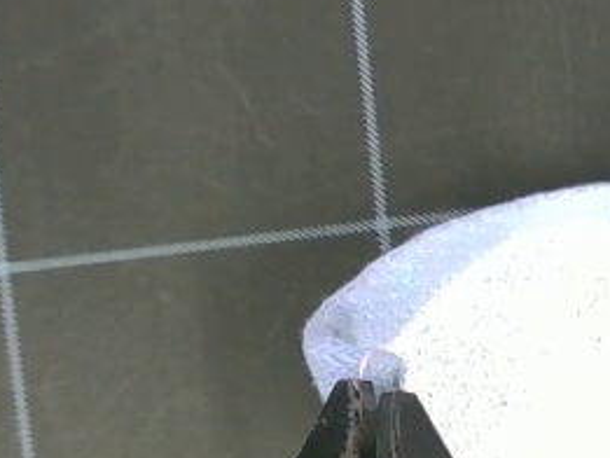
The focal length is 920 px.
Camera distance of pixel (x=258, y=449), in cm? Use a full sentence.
Pixel (x=258, y=449) sits 24.9 cm from the camera.

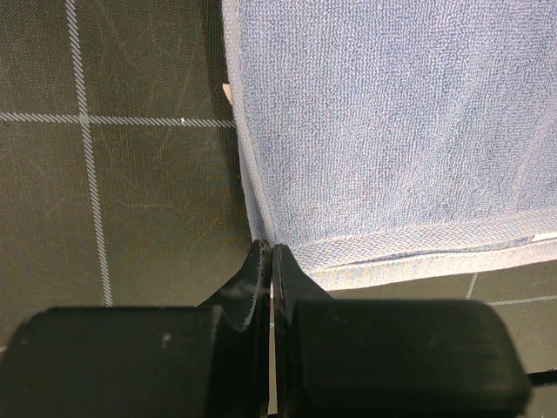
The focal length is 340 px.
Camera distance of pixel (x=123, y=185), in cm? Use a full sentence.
Pixel (x=123, y=185) sits 14.5 cm from the camera.

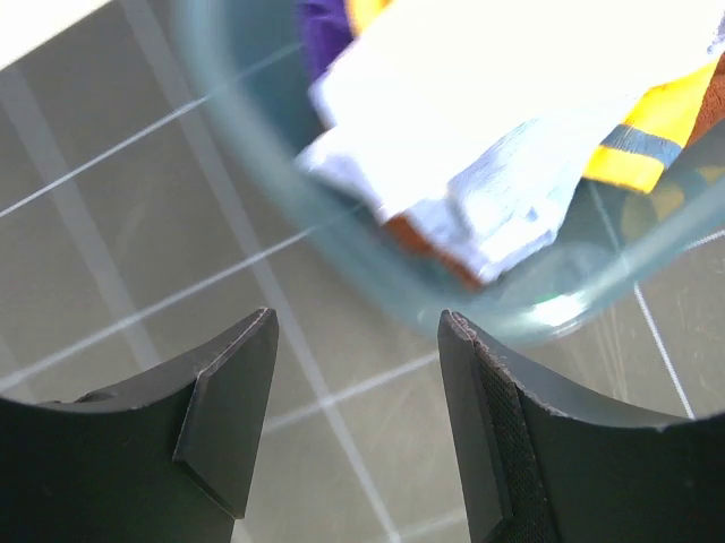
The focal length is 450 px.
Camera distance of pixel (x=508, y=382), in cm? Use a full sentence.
Pixel (x=508, y=382) sits 8.7 cm from the camera.

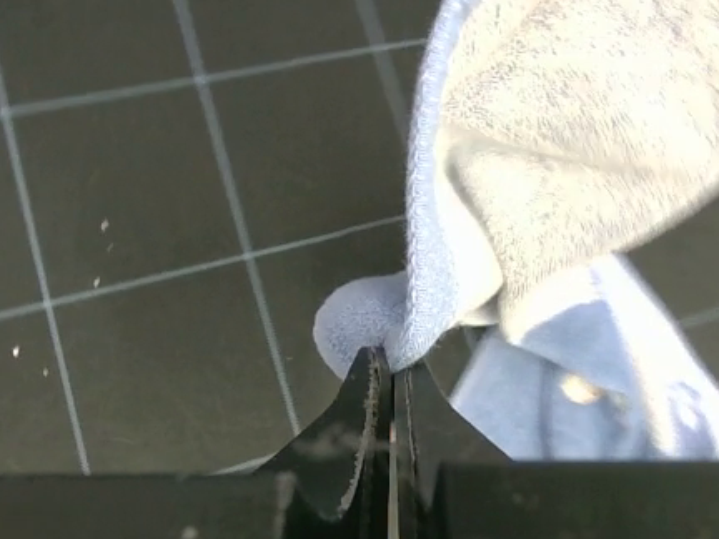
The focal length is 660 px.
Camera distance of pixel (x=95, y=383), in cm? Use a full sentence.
Pixel (x=95, y=383) sits 34.0 cm from the camera.

